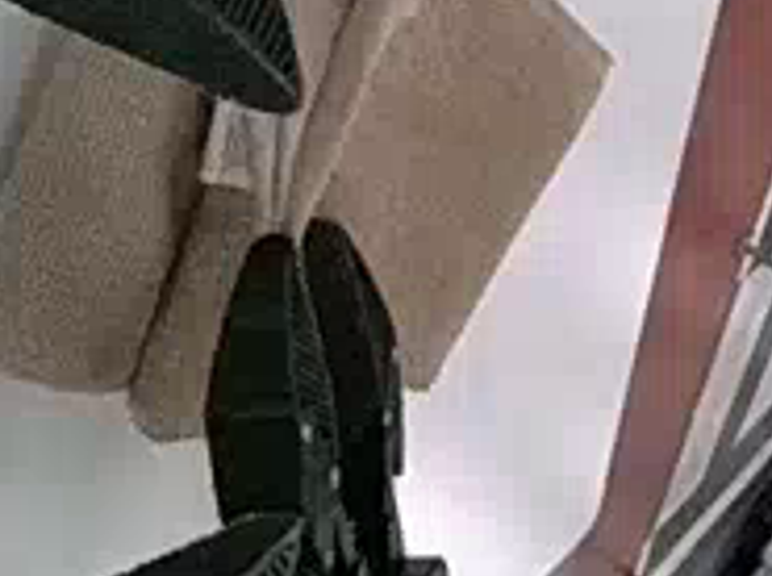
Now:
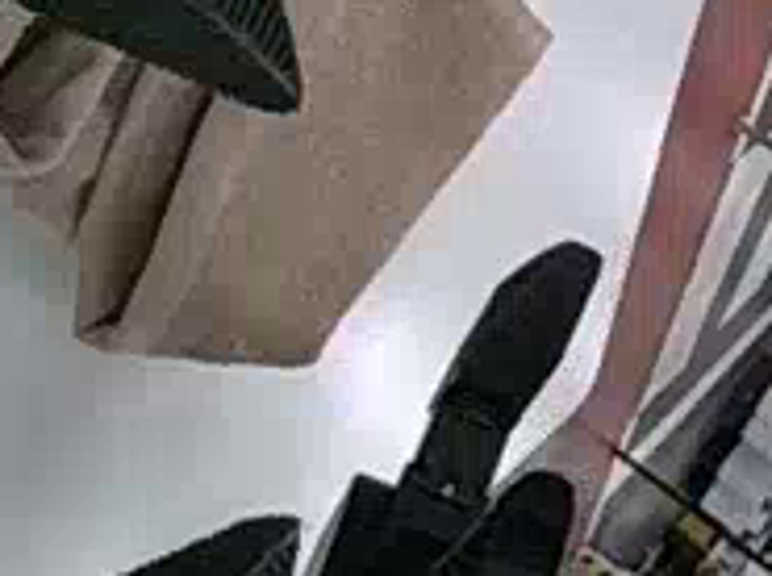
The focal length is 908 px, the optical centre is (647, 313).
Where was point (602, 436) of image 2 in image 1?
[618, 562]
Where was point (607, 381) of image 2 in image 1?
[619, 505]
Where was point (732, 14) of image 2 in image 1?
[730, 143]
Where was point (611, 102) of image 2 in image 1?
[594, 250]
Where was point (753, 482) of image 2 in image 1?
out of view
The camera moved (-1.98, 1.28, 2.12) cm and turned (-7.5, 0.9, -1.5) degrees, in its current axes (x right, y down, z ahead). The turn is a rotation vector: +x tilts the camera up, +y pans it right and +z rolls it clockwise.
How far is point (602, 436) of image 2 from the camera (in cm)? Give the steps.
Same point in image 1: (618, 562)
Lens distortion: small
With the camera's turn undone = (618, 562) rotated by (7.5, -0.9, 1.5) degrees = (600, 437)
Disparity in x = 600 - 602 = -2 px, too small to triangulate
Depth by eye ≈ 530.8 cm
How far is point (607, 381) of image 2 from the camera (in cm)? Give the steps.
Same point in image 1: (619, 505)
Lens distortion: small
With the camera's turn undone = (619, 505) rotated by (7.5, -0.9, 1.5) degrees = (602, 383)
Disparity in x = 602 - 607 = -5 px, too small to triangulate
Depth by eye ≈ 462.8 cm
